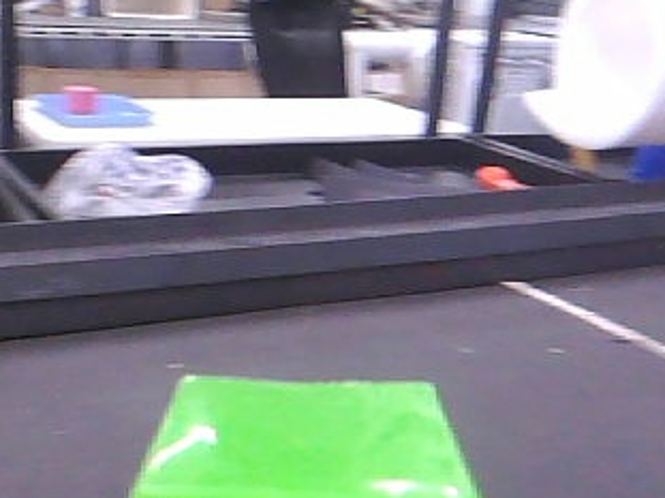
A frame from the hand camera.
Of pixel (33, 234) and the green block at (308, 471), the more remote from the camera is pixel (33, 234).
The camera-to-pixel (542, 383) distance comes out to 40.8 inches.
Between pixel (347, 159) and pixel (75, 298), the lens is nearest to pixel (75, 298).
